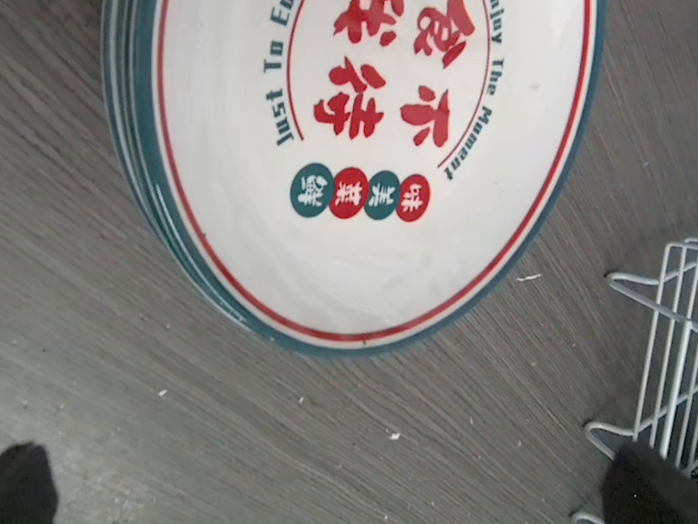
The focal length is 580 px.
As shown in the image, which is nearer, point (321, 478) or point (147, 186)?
point (147, 186)

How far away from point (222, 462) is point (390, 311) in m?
0.10

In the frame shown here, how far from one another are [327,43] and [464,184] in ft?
0.30

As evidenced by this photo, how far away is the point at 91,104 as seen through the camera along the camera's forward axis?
6.97 inches

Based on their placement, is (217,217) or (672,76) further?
(672,76)

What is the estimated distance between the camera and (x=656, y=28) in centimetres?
35.7

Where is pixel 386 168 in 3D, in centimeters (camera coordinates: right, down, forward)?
(1.4, -3.5, 22.0)

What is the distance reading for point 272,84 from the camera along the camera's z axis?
17.8 centimetres

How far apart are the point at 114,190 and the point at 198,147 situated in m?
0.05

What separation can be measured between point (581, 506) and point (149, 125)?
459 mm

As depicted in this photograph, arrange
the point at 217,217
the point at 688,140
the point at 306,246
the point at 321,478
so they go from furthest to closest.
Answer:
the point at 688,140, the point at 321,478, the point at 306,246, the point at 217,217

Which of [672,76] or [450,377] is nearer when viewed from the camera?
[450,377]

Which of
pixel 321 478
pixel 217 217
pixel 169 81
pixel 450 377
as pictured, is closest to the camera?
pixel 169 81

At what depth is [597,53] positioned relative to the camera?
24.3 centimetres

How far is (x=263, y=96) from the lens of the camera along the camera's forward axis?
6.99 inches

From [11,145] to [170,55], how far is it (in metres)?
0.06

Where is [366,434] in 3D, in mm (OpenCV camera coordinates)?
(7, 77, 310)

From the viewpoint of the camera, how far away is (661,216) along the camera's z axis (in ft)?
1.42

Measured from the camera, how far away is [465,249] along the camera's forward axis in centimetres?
25.0

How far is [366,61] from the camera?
0.20 meters

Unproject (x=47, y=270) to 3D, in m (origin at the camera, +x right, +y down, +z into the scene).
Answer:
(-0.099, 0.001, 0.187)

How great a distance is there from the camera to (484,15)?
22.2 cm

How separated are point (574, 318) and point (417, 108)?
235 millimetres
